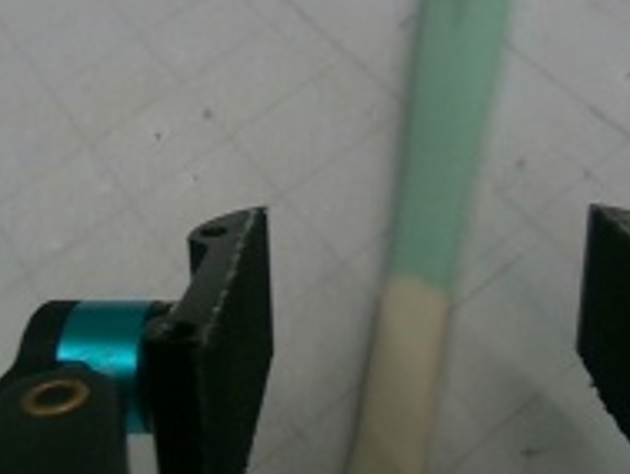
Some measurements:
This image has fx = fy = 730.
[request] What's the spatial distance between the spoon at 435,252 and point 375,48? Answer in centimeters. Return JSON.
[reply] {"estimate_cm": 5.1}
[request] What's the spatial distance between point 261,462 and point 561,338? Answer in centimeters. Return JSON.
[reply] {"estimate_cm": 5.2}
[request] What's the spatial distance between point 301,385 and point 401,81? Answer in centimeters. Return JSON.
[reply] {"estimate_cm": 6.5}
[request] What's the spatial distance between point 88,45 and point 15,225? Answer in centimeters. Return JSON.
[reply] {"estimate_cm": 4.8}
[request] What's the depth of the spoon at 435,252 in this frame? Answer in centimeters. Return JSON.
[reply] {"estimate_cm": 12.5}
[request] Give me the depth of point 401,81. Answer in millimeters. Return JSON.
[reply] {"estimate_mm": 147}
